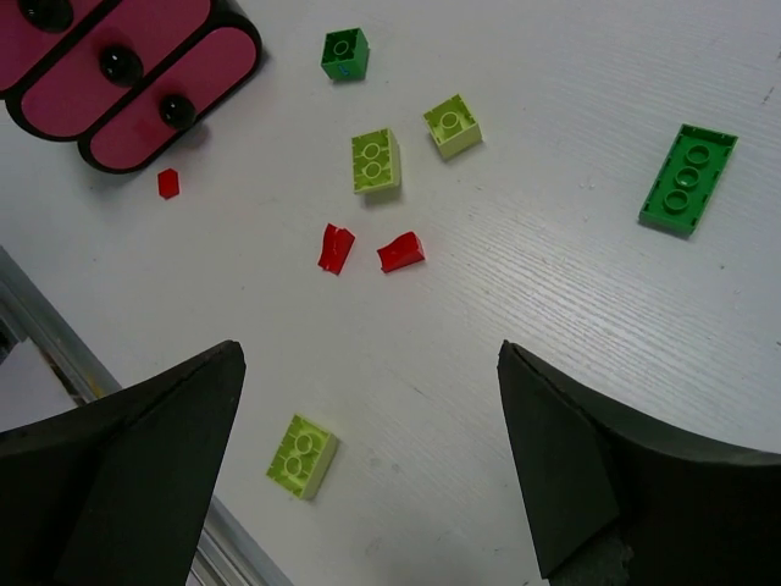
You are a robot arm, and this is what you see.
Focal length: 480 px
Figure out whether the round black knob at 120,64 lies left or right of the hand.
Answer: left
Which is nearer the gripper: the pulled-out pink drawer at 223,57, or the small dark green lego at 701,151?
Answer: the small dark green lego
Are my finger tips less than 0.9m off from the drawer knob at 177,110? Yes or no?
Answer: yes
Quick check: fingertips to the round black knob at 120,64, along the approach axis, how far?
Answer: 0.282m
